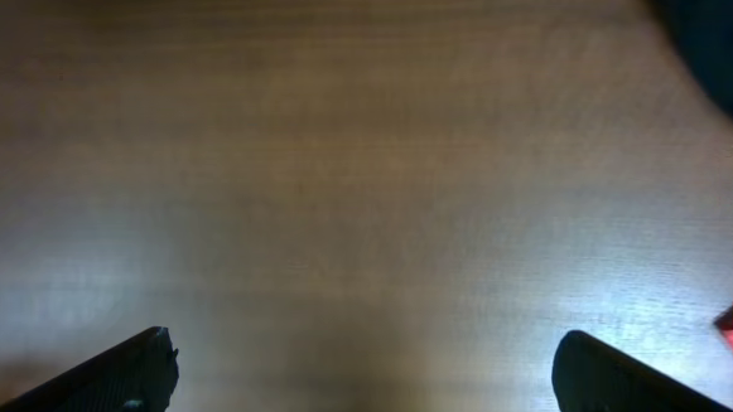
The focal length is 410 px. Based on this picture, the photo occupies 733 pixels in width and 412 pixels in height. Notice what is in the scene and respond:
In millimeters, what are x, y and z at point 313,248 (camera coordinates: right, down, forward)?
(-40, 32, 308)

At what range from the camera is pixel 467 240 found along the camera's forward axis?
0.289 metres

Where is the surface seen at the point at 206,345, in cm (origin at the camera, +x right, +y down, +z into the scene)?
(-13.1, 11.4, 33.5)

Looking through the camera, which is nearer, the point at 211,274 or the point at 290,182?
the point at 290,182

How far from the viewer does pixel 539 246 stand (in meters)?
0.282

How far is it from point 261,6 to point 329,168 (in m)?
0.124

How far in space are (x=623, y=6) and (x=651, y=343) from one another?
22.4 centimetres

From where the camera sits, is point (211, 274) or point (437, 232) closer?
point (437, 232)

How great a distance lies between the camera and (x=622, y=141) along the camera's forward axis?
0.866 ft

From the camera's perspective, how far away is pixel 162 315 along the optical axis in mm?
337

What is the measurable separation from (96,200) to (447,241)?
0.925 feet

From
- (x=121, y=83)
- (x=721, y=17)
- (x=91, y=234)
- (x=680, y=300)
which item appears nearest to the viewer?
(x=721, y=17)

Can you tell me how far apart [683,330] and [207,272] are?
0.345 metres

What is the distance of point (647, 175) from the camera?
0.265 m

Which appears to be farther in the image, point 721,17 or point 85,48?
point 85,48

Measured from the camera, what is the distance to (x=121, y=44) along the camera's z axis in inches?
12.12

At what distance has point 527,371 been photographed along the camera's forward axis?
0.297 meters

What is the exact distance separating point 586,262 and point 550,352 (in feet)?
0.228

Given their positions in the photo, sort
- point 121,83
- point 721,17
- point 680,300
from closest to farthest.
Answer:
point 721,17 → point 680,300 → point 121,83

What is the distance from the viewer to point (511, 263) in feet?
0.941

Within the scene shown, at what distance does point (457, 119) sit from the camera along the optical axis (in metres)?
0.278

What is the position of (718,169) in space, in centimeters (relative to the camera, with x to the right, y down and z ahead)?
(22.4, -2.3, 25.8)

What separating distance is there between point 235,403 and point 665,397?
1.128 feet
